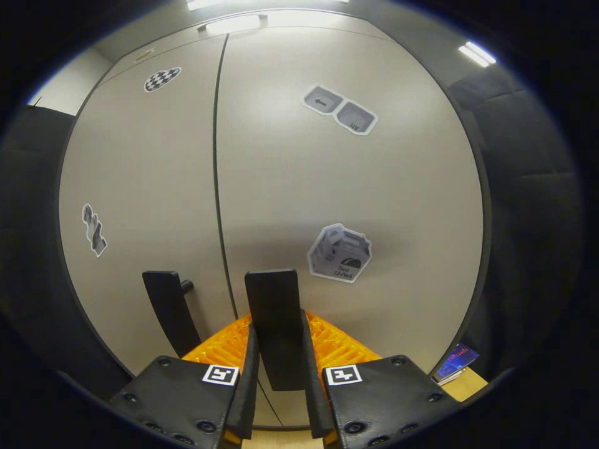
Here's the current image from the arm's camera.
Question: How much distance separates the camera from the spot at <213, 333>?
Answer: The spot at <213, 333> is at a depth of 14.5 cm.

Question: How much distance separates the camera from the cabinet at <281, 186>?
Answer: The cabinet at <281, 186> is at a depth of 13.9 cm.

Question: How much distance separates the camera from the spot at <148, 179>?
Answer: The spot at <148, 179> is at a depth of 13.2 cm.

Question: How much distance separates the camera from the spot at <219, 104>?
Answer: The spot at <219, 104> is at a depth of 13.1 cm.

Question: How much distance separates the camera from the spot at <272, 216>?
Answer: The spot at <272, 216> is at a depth of 14.0 cm.

Question: How much distance separates the camera from the spot at <253, 106>?
Answer: The spot at <253, 106> is at a depth of 13.3 cm.

Question: Which would the camera see as farther away: the spot at <289, 327> or the spot at <407, 249>?
Answer: As for the spot at <289, 327> and the spot at <407, 249>, the farther away is the spot at <407, 249>.

Question: What's the straight distance from the spot at <148, 179> over to the cabinet at <281, 186>?
Answer: The cabinet at <281, 186> lies at a distance from the spot at <148, 179> of about 11.6 cm.

